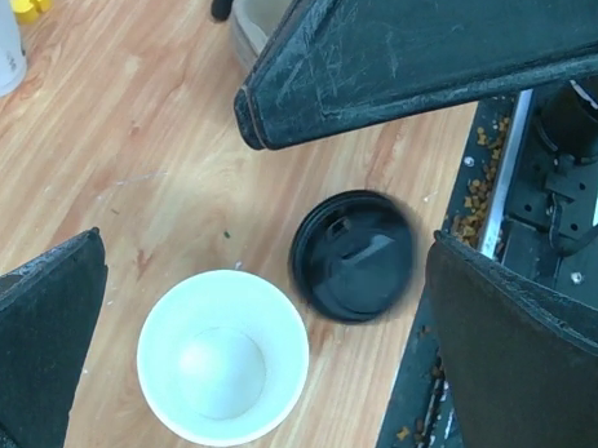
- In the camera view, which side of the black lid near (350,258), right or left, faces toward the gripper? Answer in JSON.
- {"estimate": "left"}
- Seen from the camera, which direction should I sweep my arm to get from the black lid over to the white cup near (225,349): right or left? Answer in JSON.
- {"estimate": "left"}
